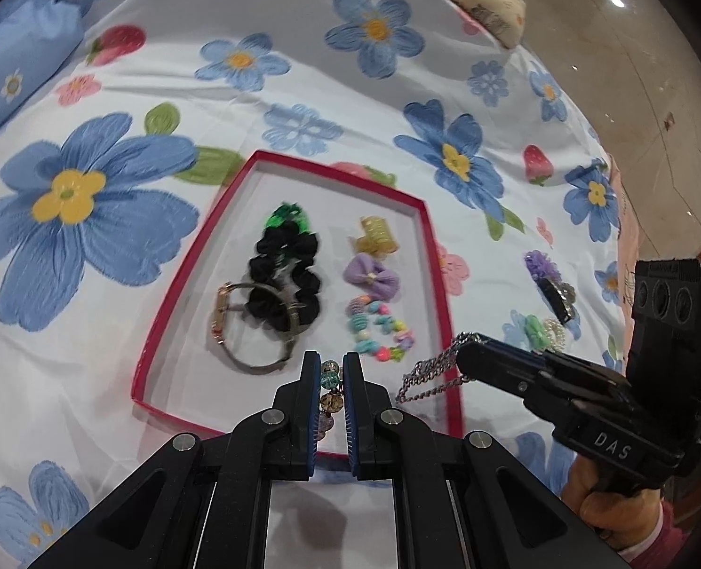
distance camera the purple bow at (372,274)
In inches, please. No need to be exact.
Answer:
Approximately 10 in.
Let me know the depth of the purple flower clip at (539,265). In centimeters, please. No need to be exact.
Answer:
The depth is 44 cm.
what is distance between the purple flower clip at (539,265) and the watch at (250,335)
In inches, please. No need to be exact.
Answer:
The distance is about 19 in.
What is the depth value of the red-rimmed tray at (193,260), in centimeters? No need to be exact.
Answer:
Depth: 19 cm.
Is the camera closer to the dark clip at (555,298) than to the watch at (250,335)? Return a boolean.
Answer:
False
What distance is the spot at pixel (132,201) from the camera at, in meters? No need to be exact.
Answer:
Maybe 0.20 m.
